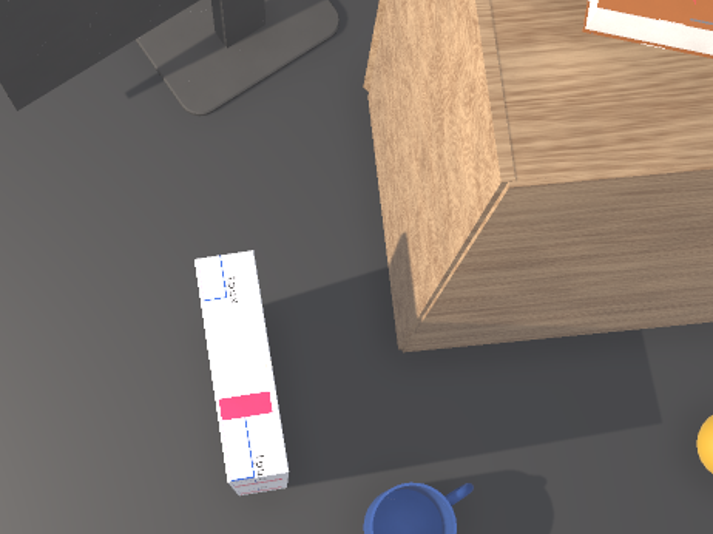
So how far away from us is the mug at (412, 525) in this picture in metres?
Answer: 1.27
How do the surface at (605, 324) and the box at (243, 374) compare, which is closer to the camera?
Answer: box at (243, 374)
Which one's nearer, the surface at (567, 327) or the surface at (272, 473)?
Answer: surface at (272, 473)
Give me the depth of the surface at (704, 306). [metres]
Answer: 1.23
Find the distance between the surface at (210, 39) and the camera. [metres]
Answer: 1.38
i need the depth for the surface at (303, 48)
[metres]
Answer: 1.39
